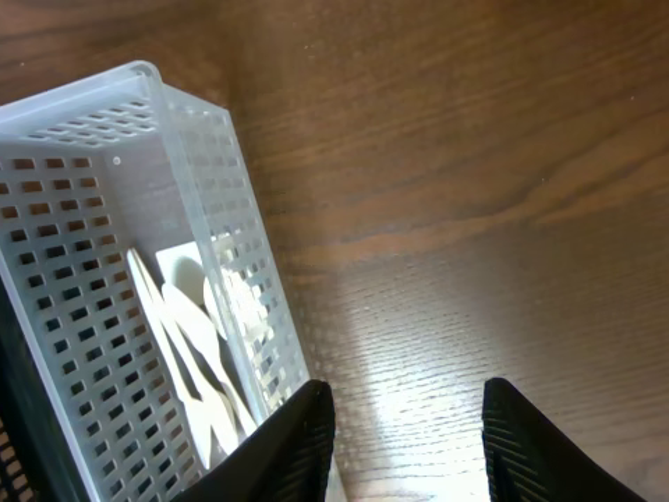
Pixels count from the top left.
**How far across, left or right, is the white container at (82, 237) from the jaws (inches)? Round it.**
left: 8 in

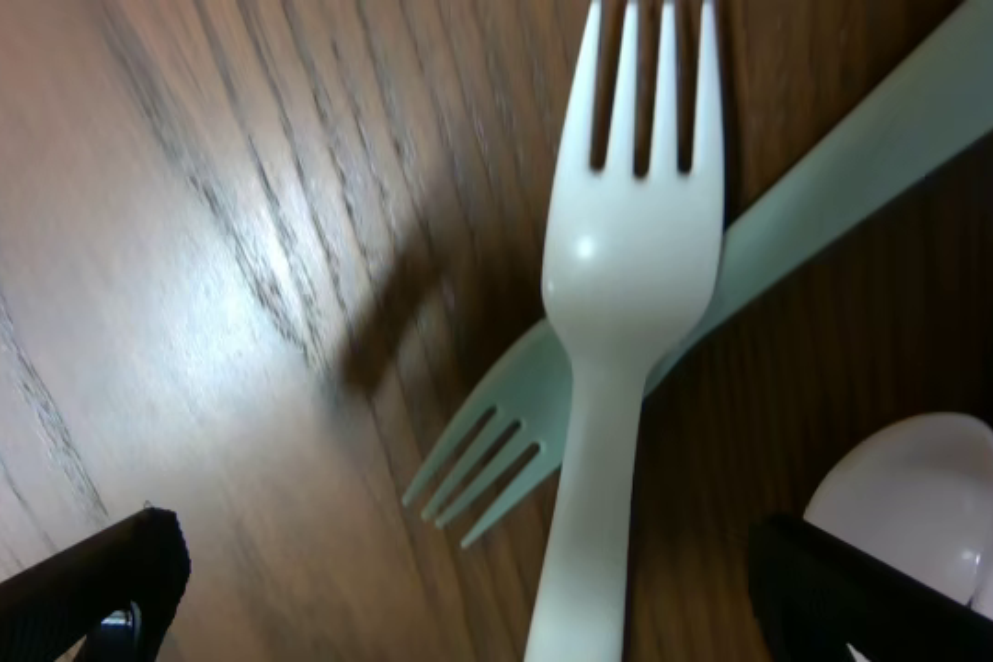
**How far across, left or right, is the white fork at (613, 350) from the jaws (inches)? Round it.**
right: 1 in

